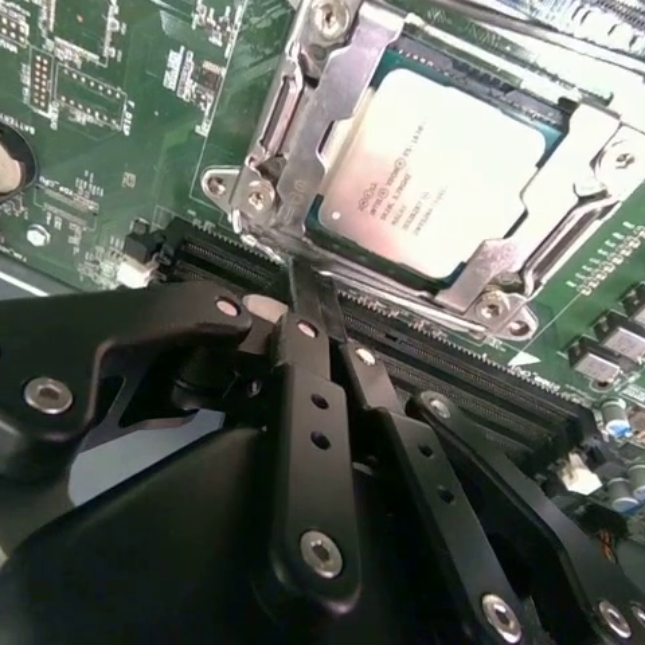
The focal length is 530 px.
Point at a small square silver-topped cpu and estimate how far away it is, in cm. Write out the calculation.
Position in the image: (433, 171)
Edge pixels: (348, 137), (516, 221)
Span in pixels = √((516 − 348)² + (221 − 137)²) = 188 px
Real span ≈ 4.5 cm
Distance from the camera = focal length × real span ÷ span in pixels = 530 × 4.5 ÷ 188 = 12.7 cm
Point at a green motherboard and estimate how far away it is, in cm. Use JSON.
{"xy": [131, 94], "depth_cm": 14.0}
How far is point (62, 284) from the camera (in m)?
0.192
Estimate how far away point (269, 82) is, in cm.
12.9
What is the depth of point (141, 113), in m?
0.143
